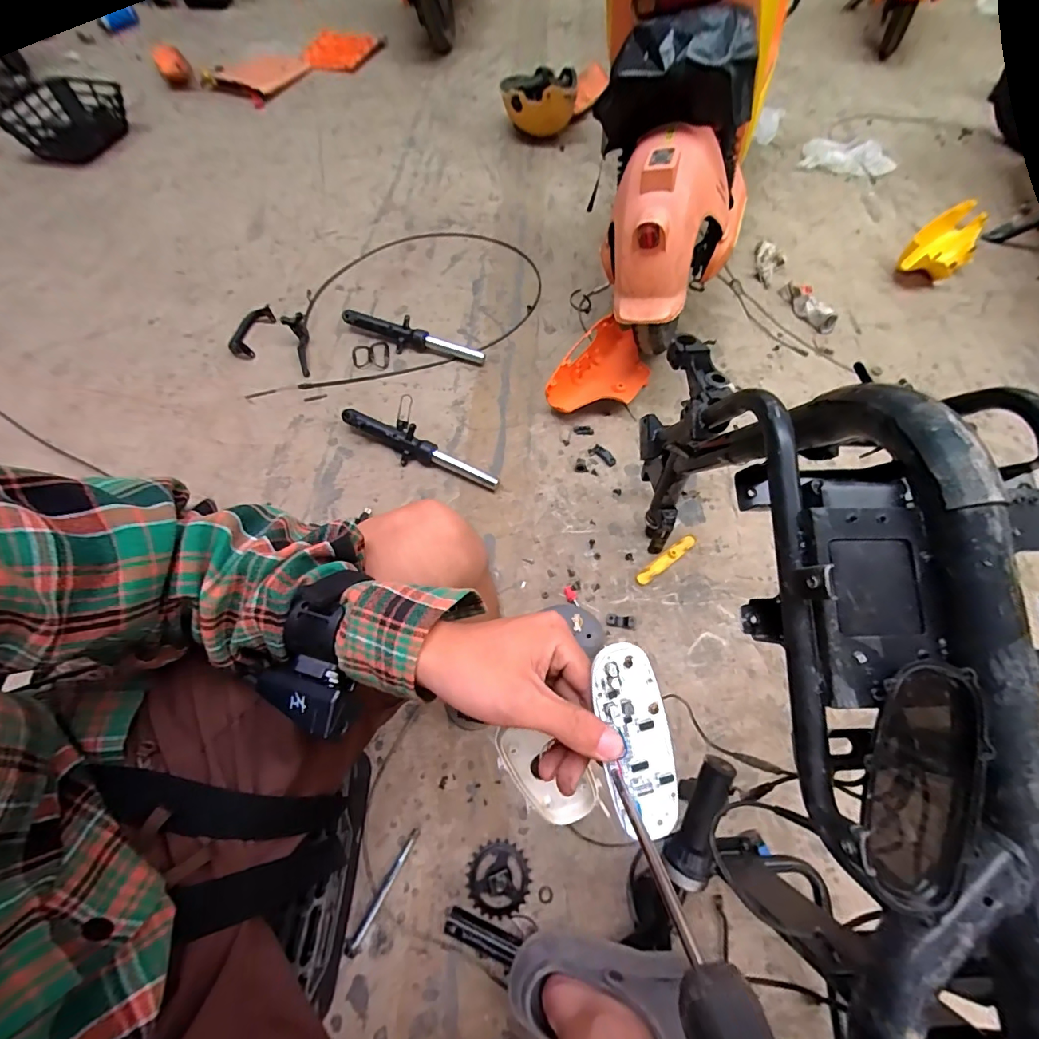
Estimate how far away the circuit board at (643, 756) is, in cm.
26.2
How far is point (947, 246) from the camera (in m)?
1.250
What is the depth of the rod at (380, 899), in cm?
62.5
